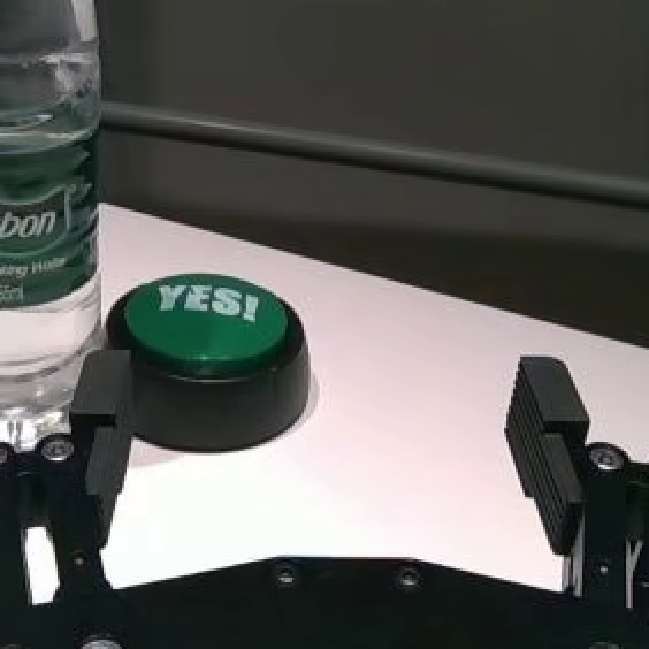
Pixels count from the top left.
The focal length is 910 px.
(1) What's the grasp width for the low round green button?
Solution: I'd put it at 0.058 m.
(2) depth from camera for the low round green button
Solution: 0.329 m or so.
